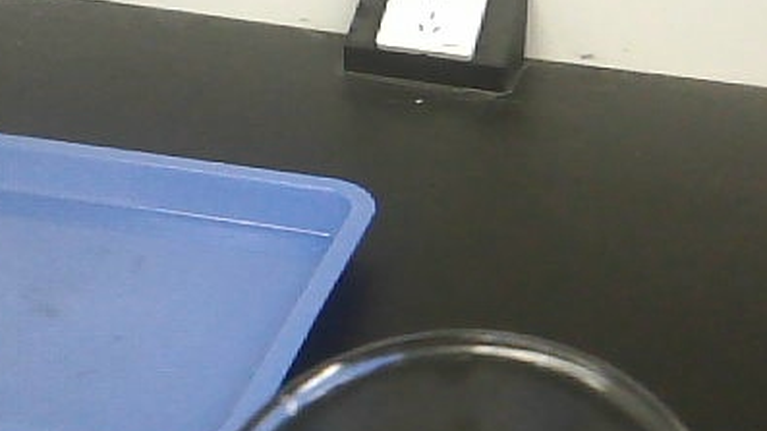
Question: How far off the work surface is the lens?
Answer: 12.7 inches

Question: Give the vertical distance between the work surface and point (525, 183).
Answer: 0.0 inches

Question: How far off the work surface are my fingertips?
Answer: 9.1 inches

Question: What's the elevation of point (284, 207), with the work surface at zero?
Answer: 0.6 inches

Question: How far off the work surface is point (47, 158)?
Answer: 1.1 inches

